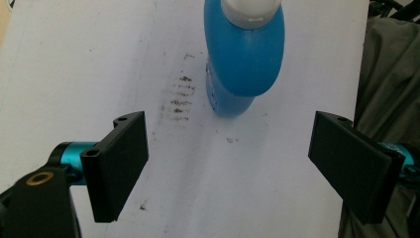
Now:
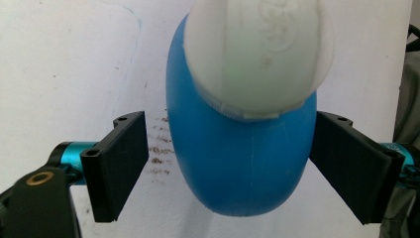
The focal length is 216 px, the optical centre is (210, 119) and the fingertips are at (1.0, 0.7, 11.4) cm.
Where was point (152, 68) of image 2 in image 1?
[168, 40]
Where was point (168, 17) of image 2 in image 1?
out of view
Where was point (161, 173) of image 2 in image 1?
[182, 119]
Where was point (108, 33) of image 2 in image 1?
[130, 13]
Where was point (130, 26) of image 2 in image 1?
[147, 6]
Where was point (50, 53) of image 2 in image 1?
[85, 31]
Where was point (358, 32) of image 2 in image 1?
[330, 2]
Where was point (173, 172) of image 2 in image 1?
[191, 118]
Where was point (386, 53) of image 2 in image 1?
[353, 17]
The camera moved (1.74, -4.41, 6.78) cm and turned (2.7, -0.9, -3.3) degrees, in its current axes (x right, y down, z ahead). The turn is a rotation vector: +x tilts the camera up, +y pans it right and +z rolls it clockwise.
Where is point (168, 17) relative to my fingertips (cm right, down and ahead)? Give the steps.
Same point in image 1: out of view, so can't triangulate
Depth ≈ 25.2 cm
Right of the camera = (x - centre x) · depth / focal length = (168 - 210) · 25.2 / 216 = -4.9 cm
Down from the camera = (y - centre y) · depth / focal length = (17 - 119) · 25.2 / 216 = -11.9 cm
Offset = (right, down, depth) - fingertips = (-4.9, -11.9, 25.2) - (1.0, 0.7, 11.4) = (-5.9, -12.6, 13.8) cm
Between the fingers? no
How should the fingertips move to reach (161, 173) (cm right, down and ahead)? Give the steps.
Same point in image 1: (182, 119)
Lens distortion: small
Corrected for the turn = (182, 119) rotated by (-2.7, 0.9, 3.3) degrees = (185, 128)
Disparity in y = 128 - 173 = -45 px
Pixels from centre = 128 - 119 = 9 px
Depth = (focal length · move down - pixels from centre · move ahead) / disparity = (216 · (-4.41) - 9 · 6.78) / (-45) = (-952.56 - 61.02) / (-45) = -1013.58 / (-45) = 22.5 cm
Right of the camera = (x - centre x) · depth / focal length = (161 - 210) · 22.5 / 216 = -5.1 cm
Down from the camera = (y - centre y) · depth / focal length = (173 - 119) · 22.5 / 216 = 5.6 cm
Offset = (right, down, depth) - fingertips = (-5.1, 5.6, 22.5) - (1.0, 0.7, 11.4) = (-6.1, 4.9, 11.1) cm
Between the fingers? no
